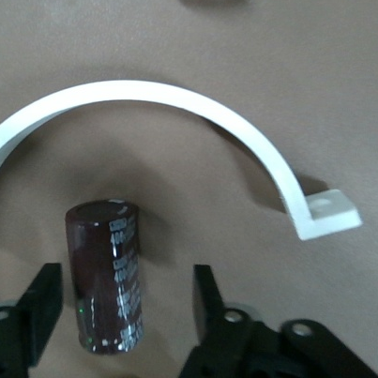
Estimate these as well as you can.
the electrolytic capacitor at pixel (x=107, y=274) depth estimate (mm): 150
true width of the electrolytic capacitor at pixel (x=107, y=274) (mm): 29
